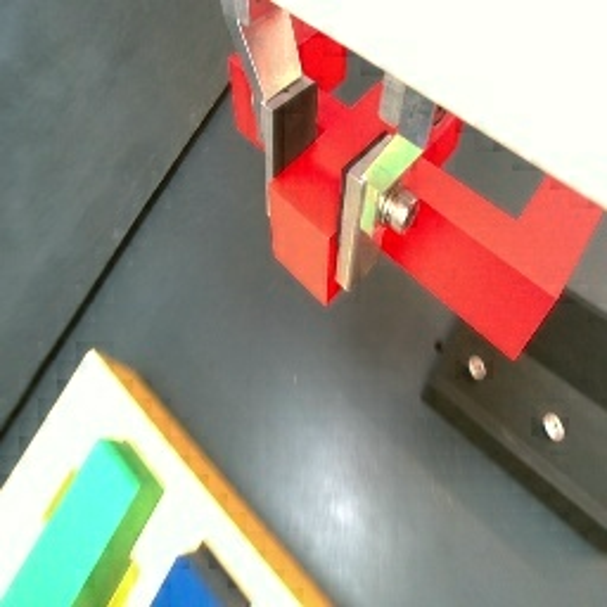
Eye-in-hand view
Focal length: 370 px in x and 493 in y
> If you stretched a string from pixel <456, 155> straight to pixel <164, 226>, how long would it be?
~26.1 cm
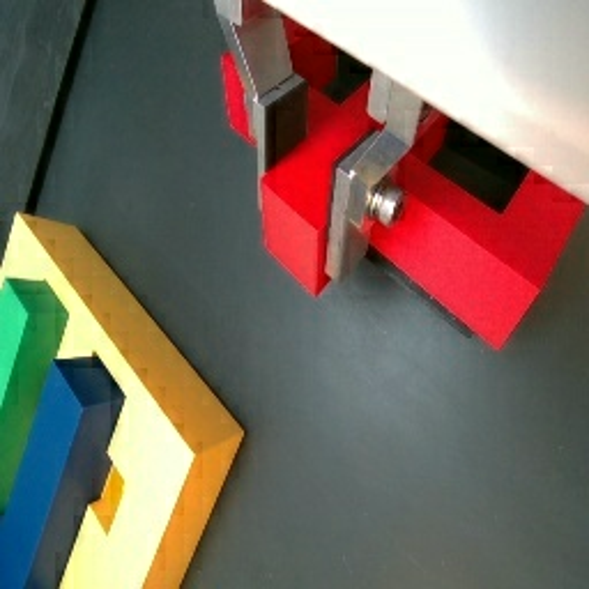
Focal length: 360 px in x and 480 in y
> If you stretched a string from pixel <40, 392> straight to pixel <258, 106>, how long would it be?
~23.7 cm
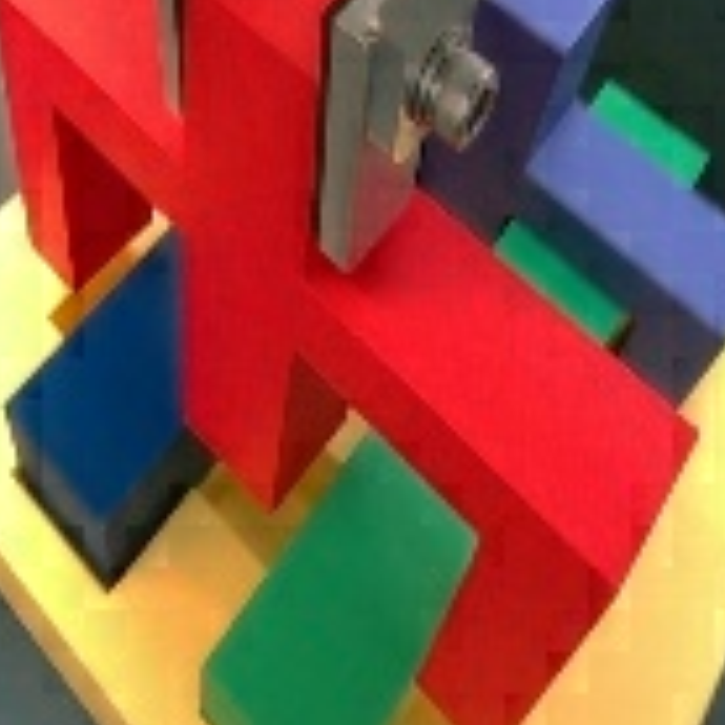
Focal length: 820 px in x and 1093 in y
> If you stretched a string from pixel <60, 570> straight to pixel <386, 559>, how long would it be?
~8.7 cm
